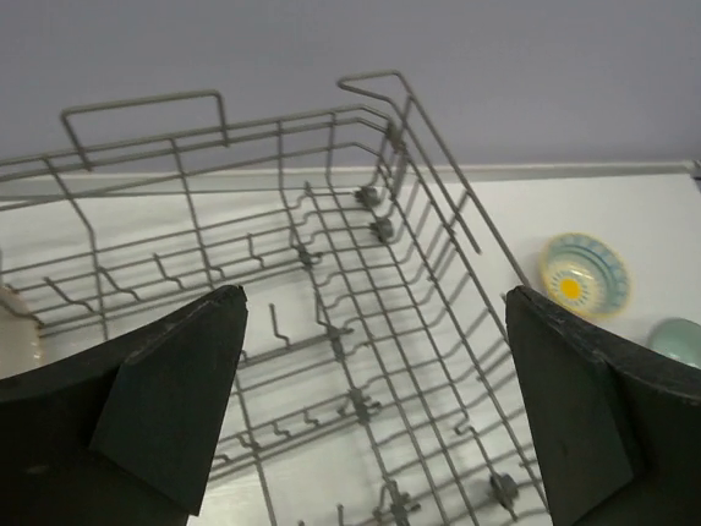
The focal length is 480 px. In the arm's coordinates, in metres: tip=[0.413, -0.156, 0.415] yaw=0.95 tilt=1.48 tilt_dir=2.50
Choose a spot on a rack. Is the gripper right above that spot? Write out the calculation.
Rack: pixel (376, 367)
Where the gripper would land: (317, 469)
Gap right in the image ≈ 0.054 m
Gap up in the image ≈ 0.103 m
Image right, in the arm's axes = (cos(yaw), sin(yaw)) = (cos(0.95), sin(0.95)) = (0.582, 0.813)
Image up, in the arm's axes = (-sin(yaw), cos(yaw)) = (-0.813, 0.582)
Move = gap right × image right + gap up × image up = 0.054 × (0.582, 0.813) + 0.103 × (-0.813, 0.582) = (-0.052, 0.104) m
New position = tip + move = (0.413, -0.156) + (-0.052, 0.104) = (0.361, -0.052) m
Length of the move = √((-0.052)² + 0.104²) = 0.116 m
Lined up (within 0.02 m)? 0.116 ≥ 0.02, so no
